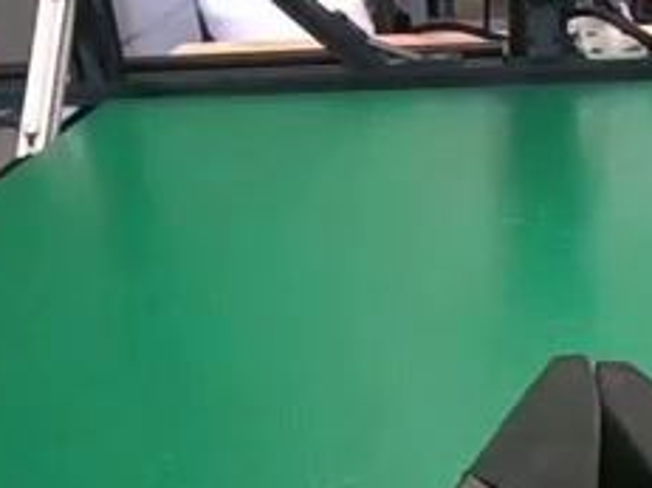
Can you tell how far the surface at (413, 328) is from the camera (cm)? 41.5 centimeters
Judge whether the surface at (286, 122) lies more than 200 centimeters away from the camera. no
What's farther from the viewpoint: the surface at (357, 258) or the surface at (574, 458)? the surface at (357, 258)
closest to cam between the surface at (122, 173) and the surface at (580, 444)? the surface at (580, 444)
does the surface at (241, 117) exceed 40 centimeters in distance from the camera yes
